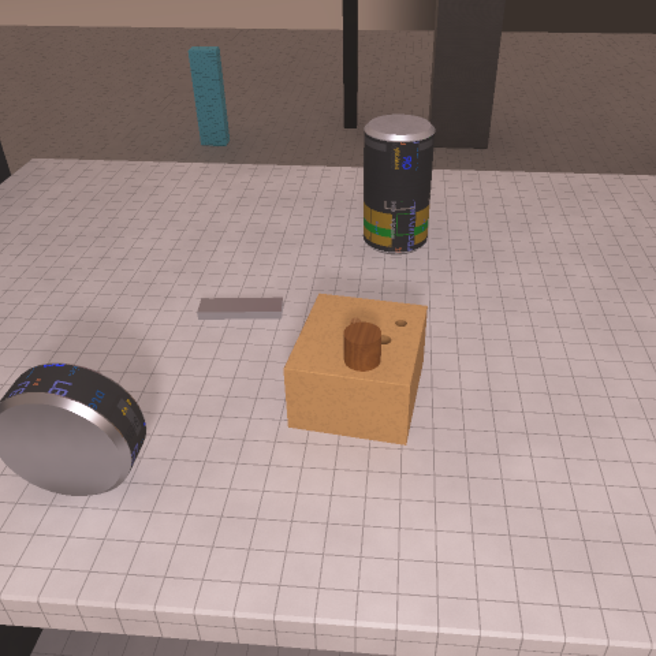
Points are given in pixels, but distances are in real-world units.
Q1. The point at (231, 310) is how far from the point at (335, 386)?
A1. 6.8 inches.

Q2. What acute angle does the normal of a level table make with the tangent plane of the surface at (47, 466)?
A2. 0 degrees.

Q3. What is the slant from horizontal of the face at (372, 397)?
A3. 90 degrees.

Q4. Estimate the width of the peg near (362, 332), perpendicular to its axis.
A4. 1.0 inches.

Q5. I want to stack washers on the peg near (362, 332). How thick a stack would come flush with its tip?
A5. 0.9 inches.

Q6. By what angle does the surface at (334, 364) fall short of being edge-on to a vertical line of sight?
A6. 90 degrees.

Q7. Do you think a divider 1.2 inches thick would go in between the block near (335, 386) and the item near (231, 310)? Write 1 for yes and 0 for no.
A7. 1

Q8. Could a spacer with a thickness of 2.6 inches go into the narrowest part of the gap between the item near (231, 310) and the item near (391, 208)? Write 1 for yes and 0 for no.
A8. 1

